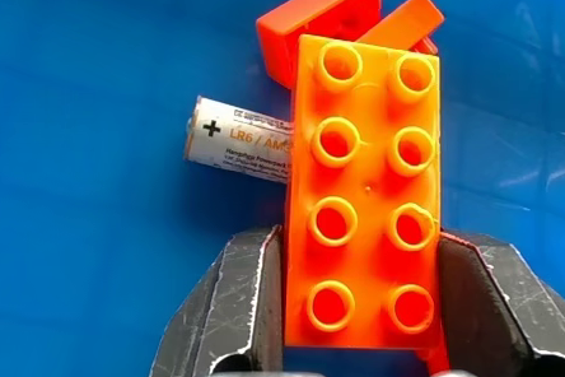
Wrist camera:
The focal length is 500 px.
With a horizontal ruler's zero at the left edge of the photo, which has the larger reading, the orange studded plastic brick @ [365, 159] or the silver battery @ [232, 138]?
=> the orange studded plastic brick
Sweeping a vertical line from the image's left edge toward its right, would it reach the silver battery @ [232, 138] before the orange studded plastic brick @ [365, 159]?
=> yes
